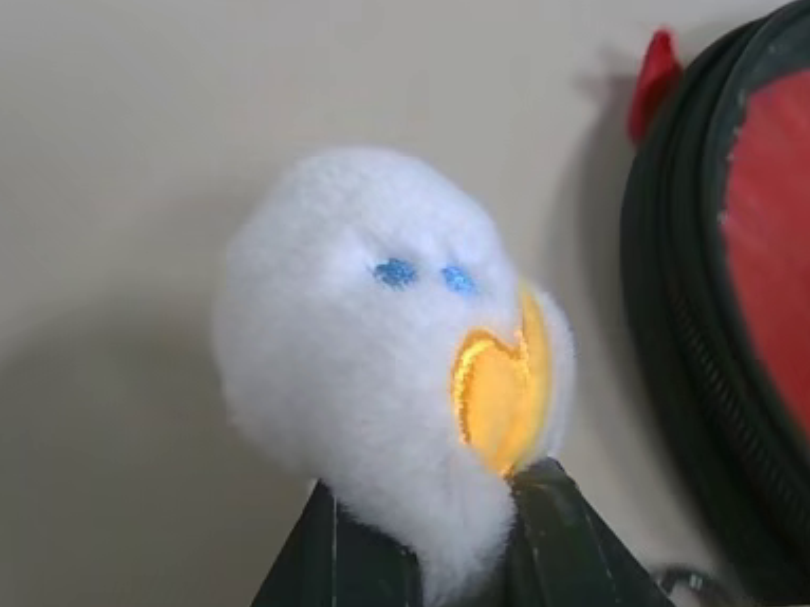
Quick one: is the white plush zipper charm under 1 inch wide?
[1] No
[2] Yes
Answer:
1
